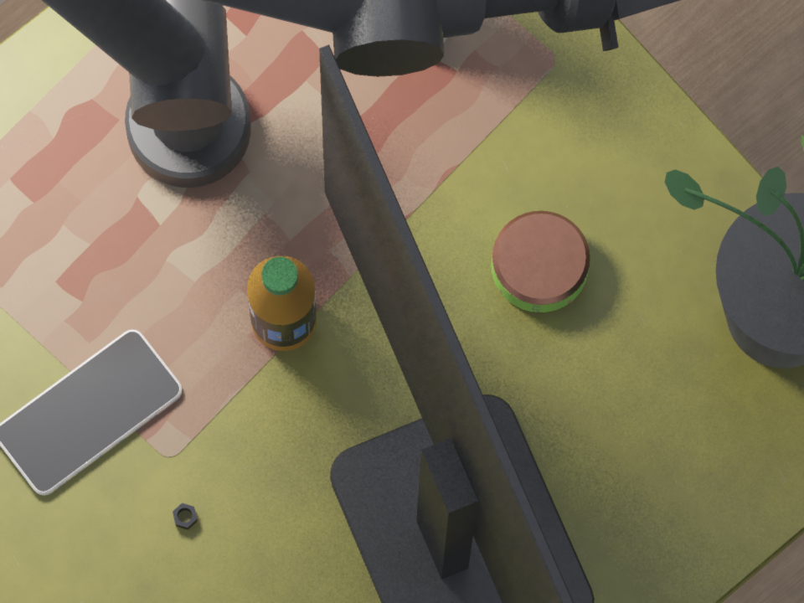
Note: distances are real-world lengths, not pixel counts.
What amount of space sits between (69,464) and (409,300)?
476 millimetres

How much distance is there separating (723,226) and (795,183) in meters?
0.93

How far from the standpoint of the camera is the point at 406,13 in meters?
2.66

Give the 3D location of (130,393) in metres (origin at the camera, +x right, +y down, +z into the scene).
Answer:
(-0.235, 0.079, 3.054)

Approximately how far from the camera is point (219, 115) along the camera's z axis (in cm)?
295.4

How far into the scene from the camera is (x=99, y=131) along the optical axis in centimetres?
312.6

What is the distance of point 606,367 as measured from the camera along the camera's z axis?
3073 millimetres

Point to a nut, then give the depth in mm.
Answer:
[182,508], 3027 mm

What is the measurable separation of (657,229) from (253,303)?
379mm

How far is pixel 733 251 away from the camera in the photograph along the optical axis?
2.97 meters

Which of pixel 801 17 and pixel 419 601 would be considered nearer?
pixel 419 601

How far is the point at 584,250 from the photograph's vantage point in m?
3.06

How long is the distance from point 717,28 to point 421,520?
125.4 centimetres

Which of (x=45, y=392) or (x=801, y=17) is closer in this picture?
(x=45, y=392)

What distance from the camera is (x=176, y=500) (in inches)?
119.60

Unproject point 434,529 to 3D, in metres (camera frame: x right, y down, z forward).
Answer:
(0.027, 0.188, 2.907)

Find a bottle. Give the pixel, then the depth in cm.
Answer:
(281, 302), 296.1 cm

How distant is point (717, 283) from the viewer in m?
2.96
